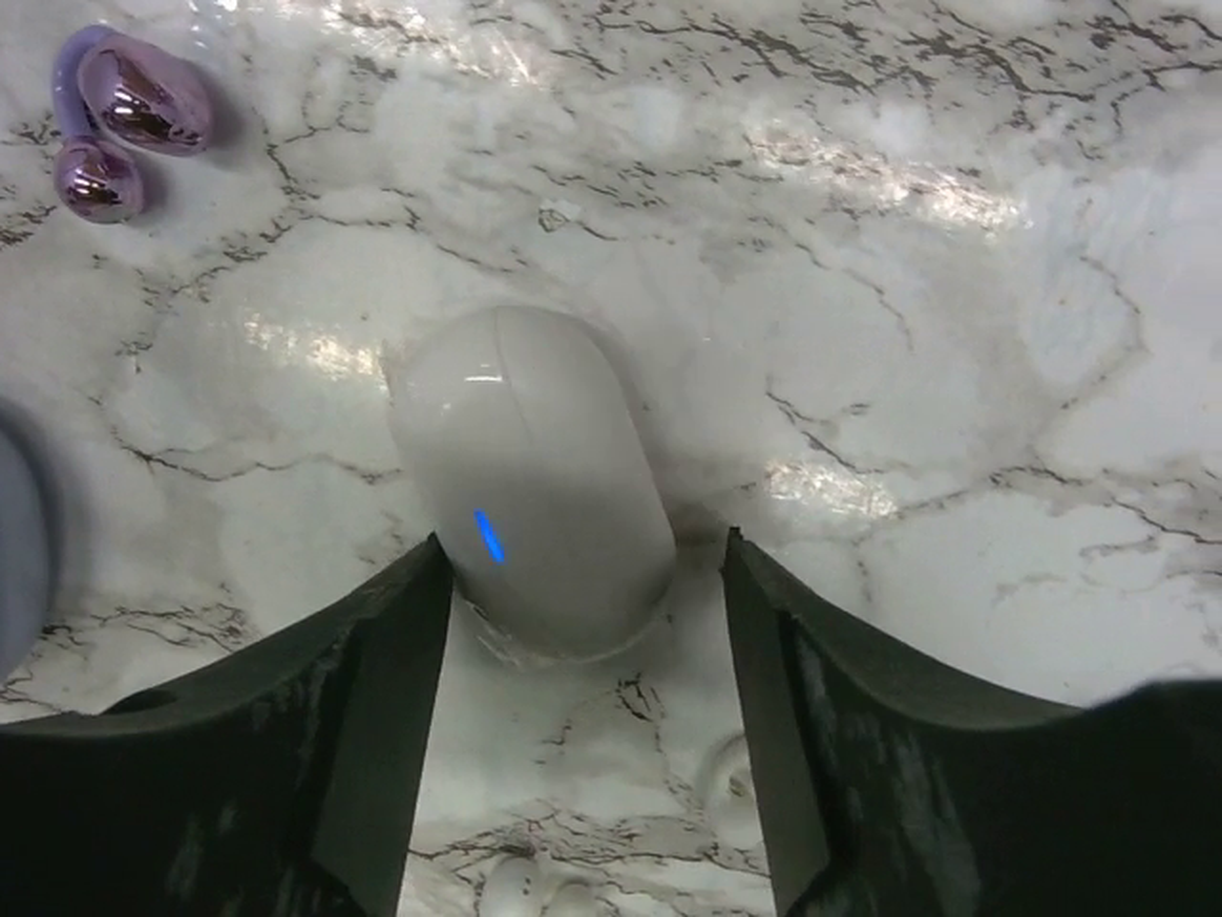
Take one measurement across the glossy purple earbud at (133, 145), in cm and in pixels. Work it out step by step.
Physical span ≈ 2.7 cm
Edges: (133, 39), (133, 214)
Span in the image = 214 - 39 = 175 px
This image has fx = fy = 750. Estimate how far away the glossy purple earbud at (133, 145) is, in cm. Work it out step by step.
Distance from the camera = focal length * physical span / span in the image = 750 * 2.7 / 175 = 11.6 cm
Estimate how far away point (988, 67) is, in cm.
12.2
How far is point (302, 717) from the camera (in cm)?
7.8
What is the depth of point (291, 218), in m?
0.13
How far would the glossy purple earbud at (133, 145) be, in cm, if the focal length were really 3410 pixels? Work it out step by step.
Distance from the camera = focal length * physical span / span in the image = 3410 * 2.7 / 175 = 52.6 cm
